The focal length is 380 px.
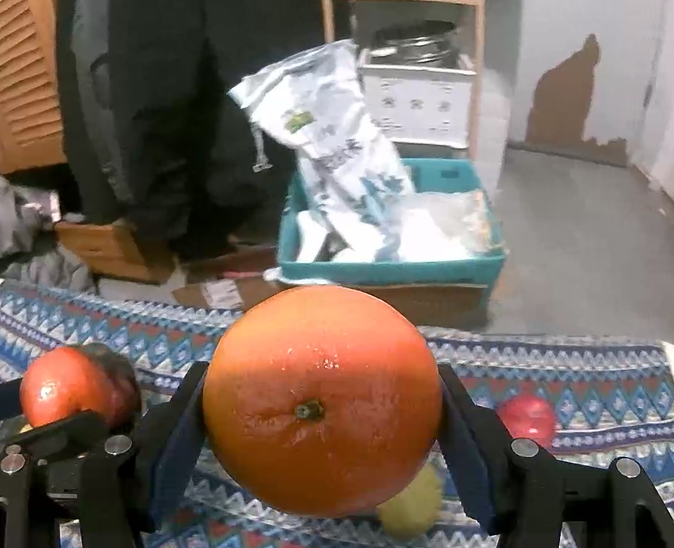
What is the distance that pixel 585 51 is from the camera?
3.648ft

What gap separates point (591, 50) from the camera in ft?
3.605

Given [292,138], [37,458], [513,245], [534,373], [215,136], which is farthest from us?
[513,245]

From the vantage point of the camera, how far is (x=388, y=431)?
86mm

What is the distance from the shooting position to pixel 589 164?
142.5 cm

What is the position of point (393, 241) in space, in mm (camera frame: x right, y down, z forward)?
(89, -51, 602)

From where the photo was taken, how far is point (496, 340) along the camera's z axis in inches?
16.07

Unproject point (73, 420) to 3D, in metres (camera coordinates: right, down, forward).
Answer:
(-0.110, 0.062, 0.125)

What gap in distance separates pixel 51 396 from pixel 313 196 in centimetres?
53.0

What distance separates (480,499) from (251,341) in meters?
0.068

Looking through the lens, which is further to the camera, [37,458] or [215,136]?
[215,136]

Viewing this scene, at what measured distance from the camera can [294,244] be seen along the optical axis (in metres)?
0.633

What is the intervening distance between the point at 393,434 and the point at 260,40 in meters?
0.630

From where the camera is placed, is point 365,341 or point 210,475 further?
point 210,475

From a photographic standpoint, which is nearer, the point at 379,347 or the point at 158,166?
the point at 379,347

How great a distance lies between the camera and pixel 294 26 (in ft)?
1.905

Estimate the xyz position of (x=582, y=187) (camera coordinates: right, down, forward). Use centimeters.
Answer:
(99.7, -34.5, 129.5)

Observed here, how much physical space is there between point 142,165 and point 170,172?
0.183 feet

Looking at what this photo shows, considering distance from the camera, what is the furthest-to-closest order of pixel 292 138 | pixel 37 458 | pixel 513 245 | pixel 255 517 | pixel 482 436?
pixel 513 245, pixel 292 138, pixel 255 517, pixel 37 458, pixel 482 436

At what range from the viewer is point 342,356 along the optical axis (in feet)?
0.294

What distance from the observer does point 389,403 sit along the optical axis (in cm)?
8.8

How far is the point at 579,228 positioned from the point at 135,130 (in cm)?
130.1

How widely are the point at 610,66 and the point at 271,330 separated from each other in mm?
1780
